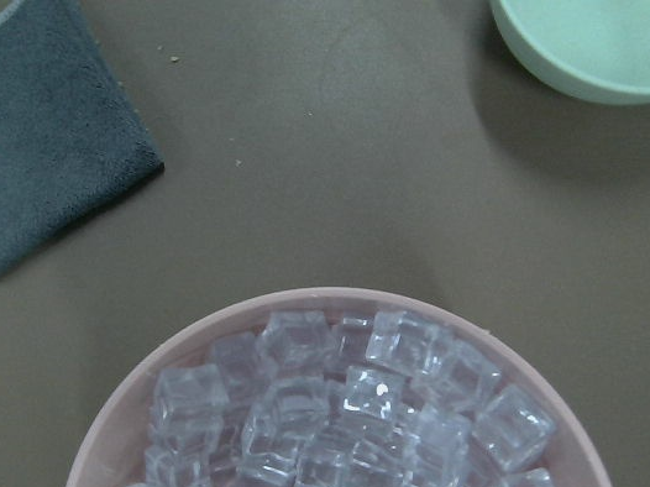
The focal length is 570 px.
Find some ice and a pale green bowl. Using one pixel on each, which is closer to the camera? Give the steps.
Ice: pixel (514, 429), depth ≈ 21.0 cm
Pale green bowl: pixel (616, 52), depth ≈ 28.8 cm
Compare the depths: 21.0 < 28.8
Answer: ice
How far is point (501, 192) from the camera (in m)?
0.295
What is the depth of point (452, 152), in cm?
29.8
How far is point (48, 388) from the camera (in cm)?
31.2
